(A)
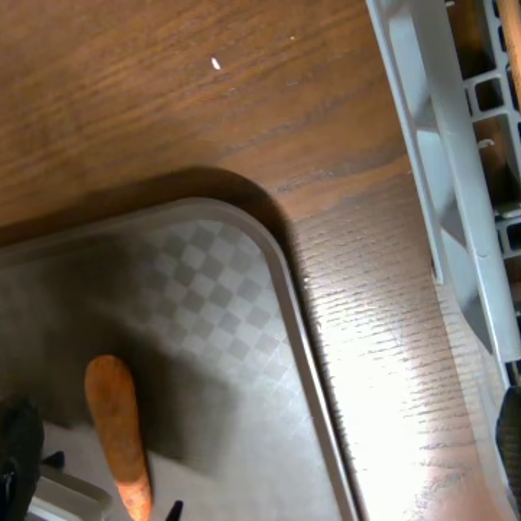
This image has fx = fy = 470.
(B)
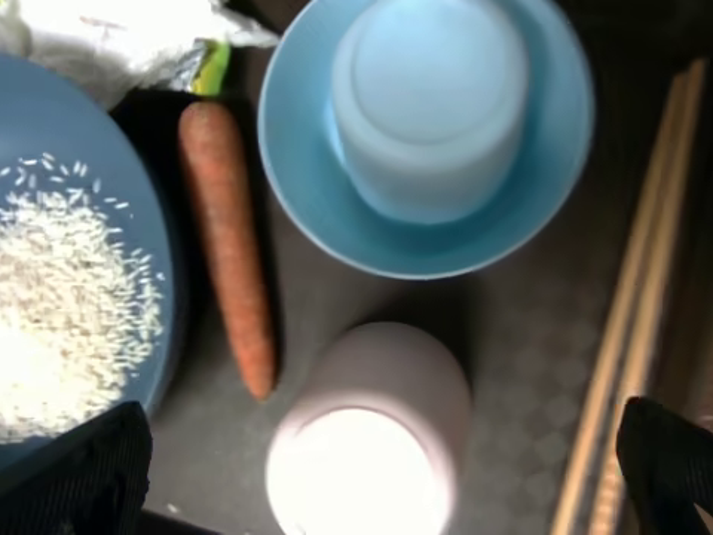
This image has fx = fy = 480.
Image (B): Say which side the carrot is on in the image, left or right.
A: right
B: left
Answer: B
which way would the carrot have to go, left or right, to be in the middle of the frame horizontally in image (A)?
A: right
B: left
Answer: A
